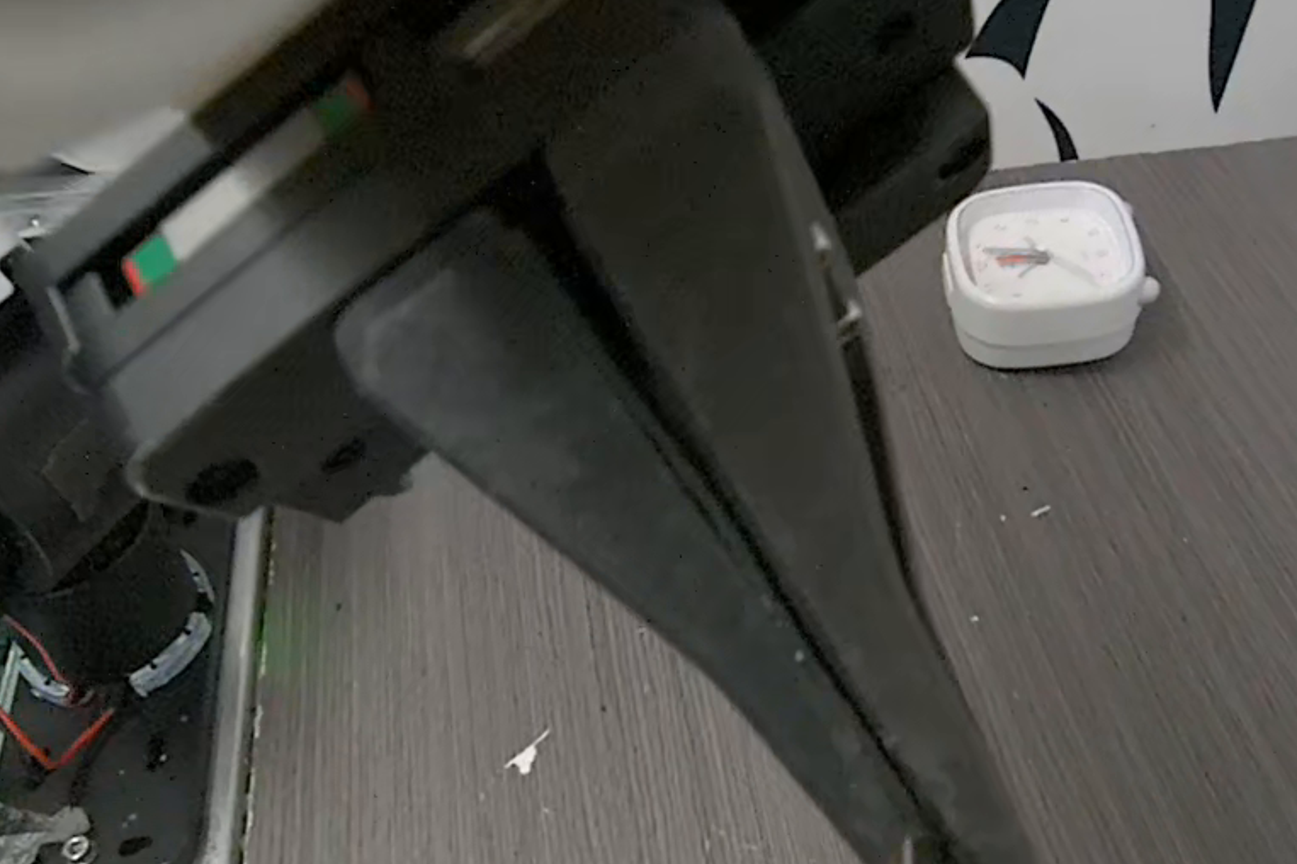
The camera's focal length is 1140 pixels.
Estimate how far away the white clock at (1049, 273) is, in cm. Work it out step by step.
Actual size ~ 9.5 cm
Opposite edges: (946, 287), (1143, 261)
Apparent size = sqrt((1143 - 946)**2 + (287 - 261)**2) = 199 px
Depth = focal length * actual size / apparent size = 1140 * 9.5 / 199 = 54.4 cm
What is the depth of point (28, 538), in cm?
35.9
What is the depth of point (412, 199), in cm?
10.4
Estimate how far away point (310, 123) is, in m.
0.11
